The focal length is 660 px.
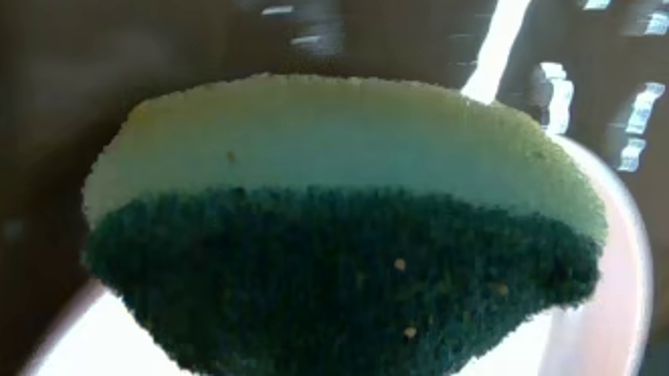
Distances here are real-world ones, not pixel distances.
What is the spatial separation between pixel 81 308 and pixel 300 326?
83mm

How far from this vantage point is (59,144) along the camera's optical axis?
11.7cm

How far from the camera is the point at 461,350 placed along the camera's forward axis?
0.222 feet

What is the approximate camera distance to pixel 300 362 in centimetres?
6.4

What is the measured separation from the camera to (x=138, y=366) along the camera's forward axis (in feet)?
0.457

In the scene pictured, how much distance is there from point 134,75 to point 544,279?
0.272 ft

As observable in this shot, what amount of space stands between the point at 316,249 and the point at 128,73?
7.3 cm

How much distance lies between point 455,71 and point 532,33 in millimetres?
24

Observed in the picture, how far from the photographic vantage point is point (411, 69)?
147 mm

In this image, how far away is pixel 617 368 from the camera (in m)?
0.204

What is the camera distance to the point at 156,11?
0.116 m

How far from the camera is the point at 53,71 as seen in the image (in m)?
0.112

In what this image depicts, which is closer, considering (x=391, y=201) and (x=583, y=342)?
(x=391, y=201)

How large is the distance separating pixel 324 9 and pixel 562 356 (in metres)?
0.141

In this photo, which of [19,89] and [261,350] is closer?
[261,350]

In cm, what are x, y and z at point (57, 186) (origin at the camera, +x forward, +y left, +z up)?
(12.0, 5.0, 0.0)

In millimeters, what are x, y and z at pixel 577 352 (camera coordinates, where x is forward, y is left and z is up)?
(207, -78, -53)

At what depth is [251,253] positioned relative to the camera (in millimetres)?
60

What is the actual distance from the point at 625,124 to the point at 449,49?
7.3 cm

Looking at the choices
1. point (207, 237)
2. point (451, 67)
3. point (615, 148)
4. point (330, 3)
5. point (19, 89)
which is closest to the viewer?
point (207, 237)

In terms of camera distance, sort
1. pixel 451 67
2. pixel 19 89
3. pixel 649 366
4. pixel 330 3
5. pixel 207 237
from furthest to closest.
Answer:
pixel 649 366 → pixel 451 67 → pixel 330 3 → pixel 19 89 → pixel 207 237

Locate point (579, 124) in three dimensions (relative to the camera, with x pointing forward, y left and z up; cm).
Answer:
(18.1, -6.8, 1.8)

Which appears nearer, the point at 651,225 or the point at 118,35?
the point at 118,35
